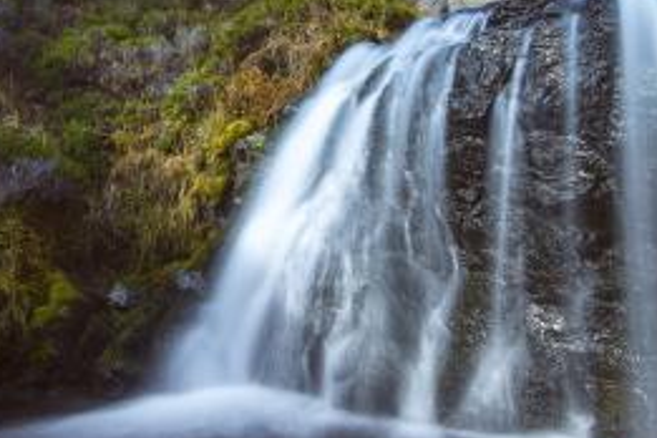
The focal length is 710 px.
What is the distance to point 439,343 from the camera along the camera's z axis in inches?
263

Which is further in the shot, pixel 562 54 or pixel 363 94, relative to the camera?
pixel 363 94

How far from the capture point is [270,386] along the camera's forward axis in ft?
24.5

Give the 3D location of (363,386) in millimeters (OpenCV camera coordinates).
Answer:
(323, 1559, 6911)

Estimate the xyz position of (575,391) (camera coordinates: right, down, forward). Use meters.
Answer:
(1.97, 1.36, 5.92)

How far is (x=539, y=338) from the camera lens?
6108 mm

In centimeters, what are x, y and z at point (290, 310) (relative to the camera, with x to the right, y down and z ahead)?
(-41, 93, 753)

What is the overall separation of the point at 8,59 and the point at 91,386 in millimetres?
6810

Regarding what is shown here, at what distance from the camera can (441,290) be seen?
676 cm

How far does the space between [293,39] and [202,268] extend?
421 centimetres

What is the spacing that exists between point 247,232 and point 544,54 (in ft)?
12.4

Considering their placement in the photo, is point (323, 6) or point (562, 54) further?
point (323, 6)

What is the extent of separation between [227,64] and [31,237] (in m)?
4.41

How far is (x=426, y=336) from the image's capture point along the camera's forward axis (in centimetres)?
680

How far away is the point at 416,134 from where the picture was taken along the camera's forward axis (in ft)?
23.7

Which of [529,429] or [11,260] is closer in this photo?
[529,429]

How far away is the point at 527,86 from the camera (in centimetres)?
636

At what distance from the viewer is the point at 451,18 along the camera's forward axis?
337 inches

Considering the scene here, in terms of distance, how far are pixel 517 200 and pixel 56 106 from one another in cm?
773

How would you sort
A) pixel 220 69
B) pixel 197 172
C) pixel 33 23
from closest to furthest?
pixel 197 172 < pixel 220 69 < pixel 33 23

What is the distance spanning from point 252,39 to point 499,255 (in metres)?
6.43

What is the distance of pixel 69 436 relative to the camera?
6388 millimetres

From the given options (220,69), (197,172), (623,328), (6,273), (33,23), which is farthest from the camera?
(33,23)
